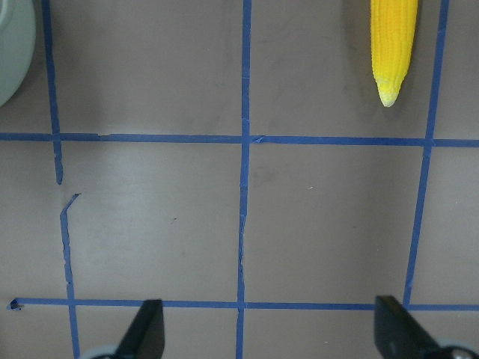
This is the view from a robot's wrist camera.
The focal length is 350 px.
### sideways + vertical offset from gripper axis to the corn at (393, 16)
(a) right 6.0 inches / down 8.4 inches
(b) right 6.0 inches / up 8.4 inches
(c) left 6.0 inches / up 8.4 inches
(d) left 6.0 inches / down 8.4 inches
b

